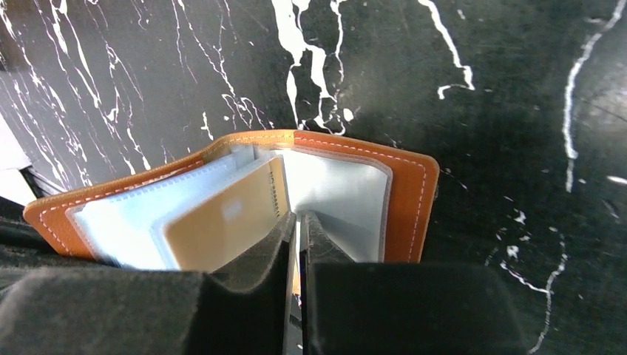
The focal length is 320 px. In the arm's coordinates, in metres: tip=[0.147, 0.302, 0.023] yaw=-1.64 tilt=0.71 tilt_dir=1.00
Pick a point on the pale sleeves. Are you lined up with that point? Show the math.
Pale sleeves: pixel (336, 199)
Spot straight below the gripper: (310, 208)
Error right in the image ~ 0.021 m
Error up in the image ~ 0.019 m
Image right, in the arm's axes = (cos(yaw), sin(yaw)) = (cos(-1.64), sin(-1.64)) = (-0.069, -0.998)
Image up, in the arm's axes = (-sin(yaw), cos(yaw)) = (0.998, -0.069)
Move = error right * image right + error up * image up = 0.021 * (-0.069, -0.998) + 0.019 * (0.998, -0.069) = (0.018, -0.022) m
New position = tip + move = (0.147, 0.302) + (0.018, -0.022) = (0.165, 0.280) m
Distance to move = sqrt(0.018**2 + (-0.022)**2) = 0.028 m
Lined up (within 0.02 m)? 0.028 >= 0.02, so no
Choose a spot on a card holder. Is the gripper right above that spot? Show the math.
Card holder: pixel (411, 199)
Spot straight below the gripper: (310, 208)
Error right in the image ~ 0.048 m
Error up in the image ~ 0.028 m
Image right, in the arm's axes = (cos(yaw), sin(yaw)) = (cos(-1.64), sin(-1.64)) = (-0.069, -0.998)
Image up, in the arm's axes = (-sin(yaw), cos(yaw)) = (0.998, -0.069)
Move = error right * image right + error up * image up = 0.048 * (-0.069, -0.998) + 0.028 * (0.998, -0.069) = (0.025, -0.050) m
New position = tip + move = (0.147, 0.302) + (0.025, -0.050) = (0.172, 0.252) m
Distance to move = sqrt(0.025**2 + (-0.050)**2) = 0.056 m
Lined up (within 0.02 m)? 0.056 >= 0.02, so no
